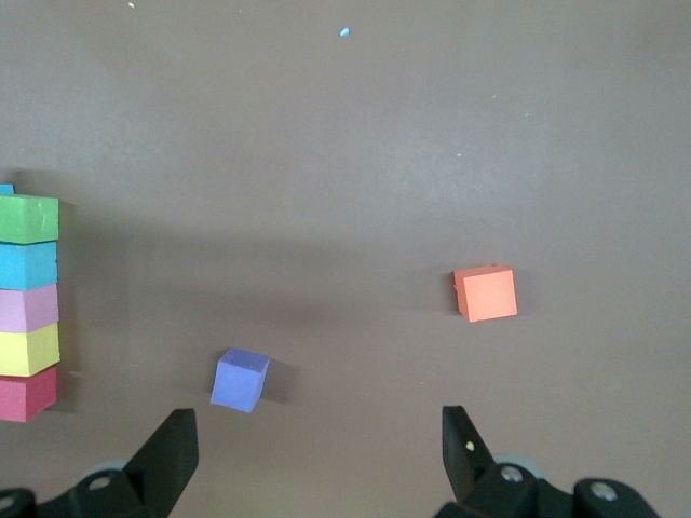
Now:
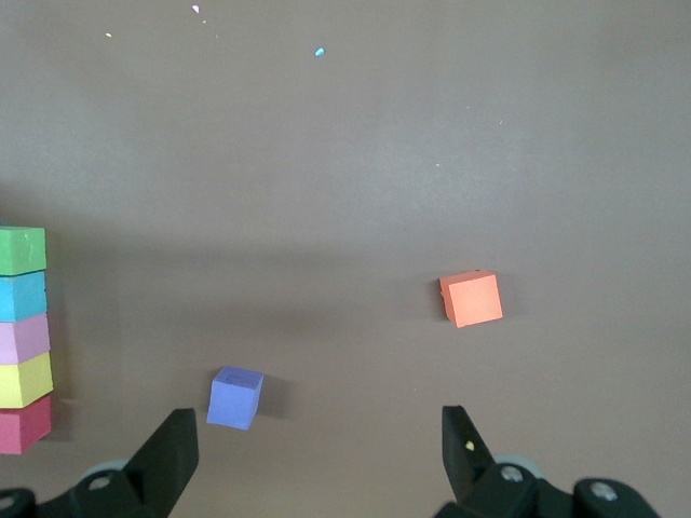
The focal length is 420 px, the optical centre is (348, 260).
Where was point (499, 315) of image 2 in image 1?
[513, 312]
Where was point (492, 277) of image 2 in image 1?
[509, 273]
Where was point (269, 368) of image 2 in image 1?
[275, 352]
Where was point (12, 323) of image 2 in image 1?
[22, 291]
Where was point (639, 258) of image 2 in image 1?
[662, 262]
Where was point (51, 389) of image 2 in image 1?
[58, 360]
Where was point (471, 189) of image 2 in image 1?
[492, 181]
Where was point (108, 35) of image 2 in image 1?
[130, 5]
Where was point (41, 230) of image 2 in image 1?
[55, 200]
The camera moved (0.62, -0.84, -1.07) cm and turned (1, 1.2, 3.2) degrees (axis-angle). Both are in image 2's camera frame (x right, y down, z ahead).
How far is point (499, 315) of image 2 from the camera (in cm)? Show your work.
Same point in image 1: (513, 312)
Lens distortion: small
Without the rotation = (513, 312) rotated by (-1, -1.2, -3.2) degrees = (506, 310)
Parallax in x = 506 − 499 = 7 px, too small to triangulate
Estimated depth ≈ 54.1 cm
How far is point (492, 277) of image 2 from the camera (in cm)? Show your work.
Same point in image 1: (509, 273)
Lens distortion: small
Without the rotation = (509, 273) rotated by (-1, -1.2, -3.2) degrees = (500, 272)
Parallax in x = 500 − 492 = 8 px, too small to triangulate
Estimated depth ≈ 53.6 cm
